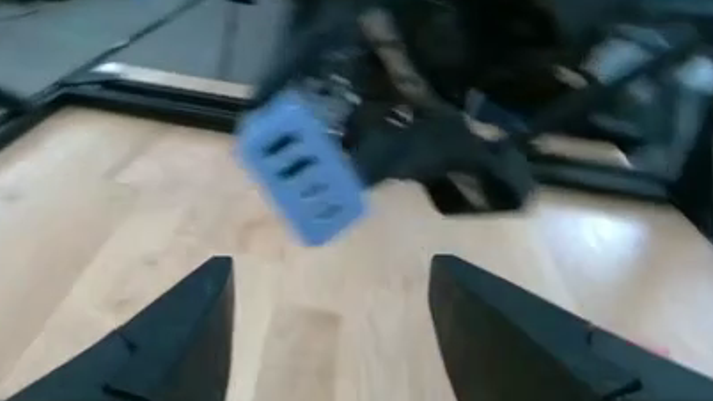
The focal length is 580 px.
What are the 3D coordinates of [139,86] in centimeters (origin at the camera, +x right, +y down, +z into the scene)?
(-27.2, -14.3, 68.5)

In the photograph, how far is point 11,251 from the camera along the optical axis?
39.5cm

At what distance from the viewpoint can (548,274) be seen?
0.52m

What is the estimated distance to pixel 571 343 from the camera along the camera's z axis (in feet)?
0.24

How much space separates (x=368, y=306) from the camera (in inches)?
16.96

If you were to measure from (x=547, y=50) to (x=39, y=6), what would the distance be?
462.7 centimetres

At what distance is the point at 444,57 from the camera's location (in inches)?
10.40

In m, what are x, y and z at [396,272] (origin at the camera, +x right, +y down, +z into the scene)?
(0.030, 0.057, 0.475)

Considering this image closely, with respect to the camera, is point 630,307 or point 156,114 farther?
point 156,114

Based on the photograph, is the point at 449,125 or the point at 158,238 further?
the point at 158,238

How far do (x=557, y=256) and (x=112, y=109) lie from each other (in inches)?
19.63

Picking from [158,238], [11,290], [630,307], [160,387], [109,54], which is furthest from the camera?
[109,54]

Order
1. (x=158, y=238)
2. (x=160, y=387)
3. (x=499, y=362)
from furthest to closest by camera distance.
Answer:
1. (x=158, y=238)
2. (x=499, y=362)
3. (x=160, y=387)

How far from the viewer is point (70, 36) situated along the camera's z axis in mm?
3491

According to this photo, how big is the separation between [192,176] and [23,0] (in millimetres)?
4338

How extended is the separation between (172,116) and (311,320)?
35.3 cm

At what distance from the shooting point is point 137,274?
0.41 meters

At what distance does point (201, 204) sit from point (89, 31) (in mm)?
3733

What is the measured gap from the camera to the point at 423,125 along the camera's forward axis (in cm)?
26.3

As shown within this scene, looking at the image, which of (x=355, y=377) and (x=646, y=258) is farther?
(x=646, y=258)

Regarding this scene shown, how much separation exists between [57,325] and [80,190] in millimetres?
174

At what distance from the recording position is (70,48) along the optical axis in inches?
129.43

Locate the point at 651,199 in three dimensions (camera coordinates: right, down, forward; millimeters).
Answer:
(326, -2, 692)
